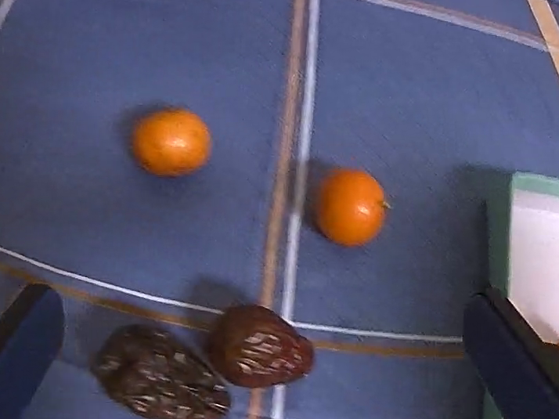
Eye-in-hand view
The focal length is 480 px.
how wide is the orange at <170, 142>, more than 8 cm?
Nope.

